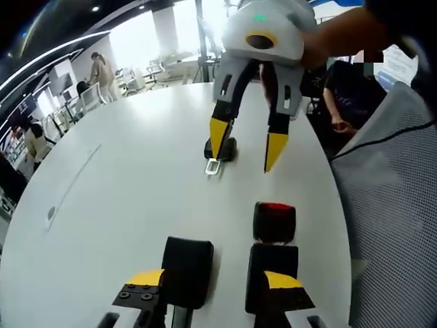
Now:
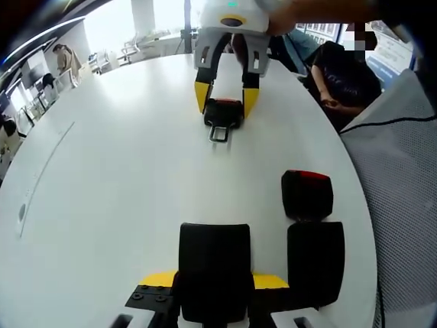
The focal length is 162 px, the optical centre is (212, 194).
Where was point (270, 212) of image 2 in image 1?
[241, 234]
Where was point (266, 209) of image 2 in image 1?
[238, 231]
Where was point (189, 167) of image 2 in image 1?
[186, 193]
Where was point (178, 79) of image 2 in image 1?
[194, 112]
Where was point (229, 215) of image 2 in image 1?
[208, 233]
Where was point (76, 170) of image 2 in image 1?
[103, 185]
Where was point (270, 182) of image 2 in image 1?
[246, 209]
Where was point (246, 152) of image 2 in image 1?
[232, 184]
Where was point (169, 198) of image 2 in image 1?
[168, 215]
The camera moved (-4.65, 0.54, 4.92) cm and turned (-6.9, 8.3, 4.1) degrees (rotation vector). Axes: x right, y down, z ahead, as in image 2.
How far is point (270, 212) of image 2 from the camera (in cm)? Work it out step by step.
Same point in image 1: (241, 234)
Lens distortion: small
Corrected for the turn = (241, 234) rotated by (6.9, -8.3, -4.1) degrees = (219, 212)
Disparity in x = 219 - 270 = -51 px
Pixels from centre = 219 - 212 = 7 px
Depth = (focal length * move right - pixels from centre * move ahead) / disparity = (162 * (-4.65) - 7 * 4.92) / (-51) = (-753.3 - 34.44) / (-51) = -787.74 / (-51) = 15.4 cm
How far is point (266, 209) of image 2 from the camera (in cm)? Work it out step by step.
Same point in image 1: (238, 231)
Lens distortion: small
Corrected for the turn = (238, 231) rotated by (6.9, -8.3, -4.1) degrees = (216, 210)
Disparity in x = 216 - 266 = -50 px
Pixels from centre = 216 - 212 = 4 px
Depth = (focal length * move right - pixels from centre * move ahead) / disparity = (162 * (-4.65) - 4 * 4.92) / (-50) = (-753.3 - 19.68) / (-50) = -772.98 / (-50) = 15.5 cm
